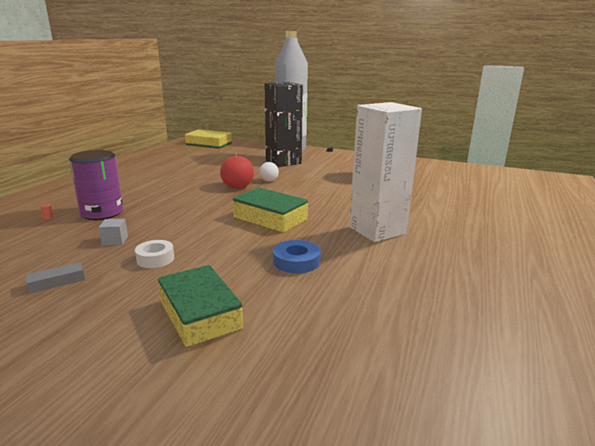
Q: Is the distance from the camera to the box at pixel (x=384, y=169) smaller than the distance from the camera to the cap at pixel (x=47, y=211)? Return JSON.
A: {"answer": true}
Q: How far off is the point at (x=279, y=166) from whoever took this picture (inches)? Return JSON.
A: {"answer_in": 43.2}
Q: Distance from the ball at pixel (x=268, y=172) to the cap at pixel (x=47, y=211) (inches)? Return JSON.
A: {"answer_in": 17.0}
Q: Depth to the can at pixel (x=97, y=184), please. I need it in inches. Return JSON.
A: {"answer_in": 29.7}
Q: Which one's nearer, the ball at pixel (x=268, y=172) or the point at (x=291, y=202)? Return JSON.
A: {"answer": "point at (x=291, y=202)"}
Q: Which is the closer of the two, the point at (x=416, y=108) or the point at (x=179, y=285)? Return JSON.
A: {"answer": "point at (x=179, y=285)"}
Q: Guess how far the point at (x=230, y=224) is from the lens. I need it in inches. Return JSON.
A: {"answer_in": 30.4}
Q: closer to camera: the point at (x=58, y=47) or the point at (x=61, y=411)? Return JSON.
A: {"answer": "point at (x=61, y=411)"}
